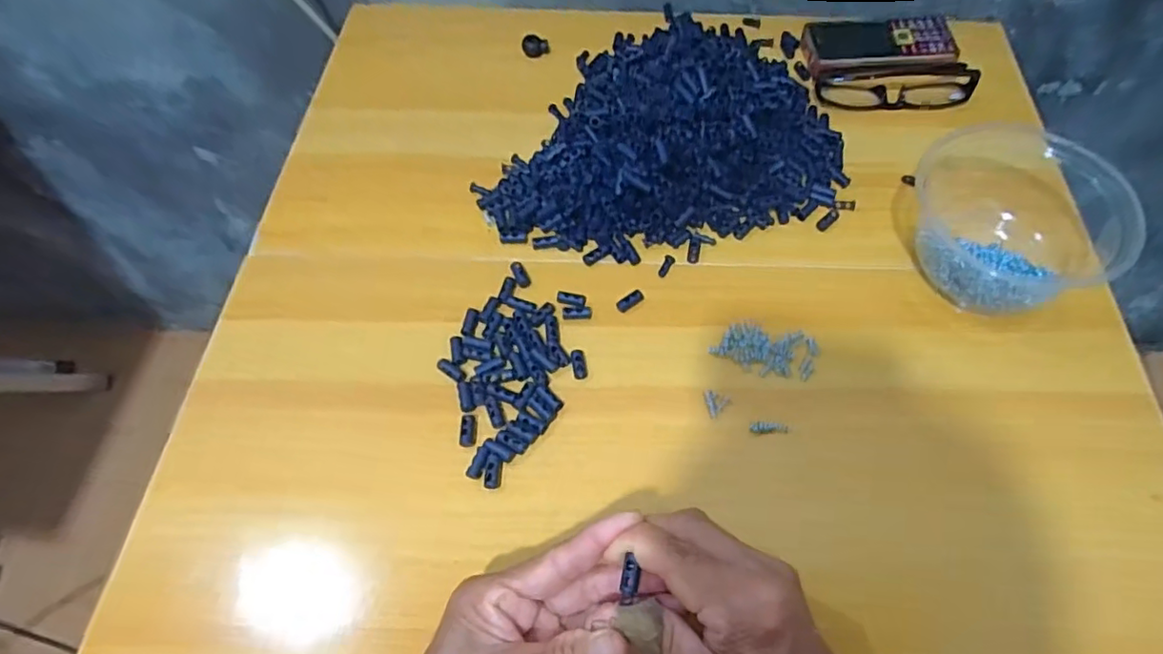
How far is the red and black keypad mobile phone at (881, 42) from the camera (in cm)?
51.3
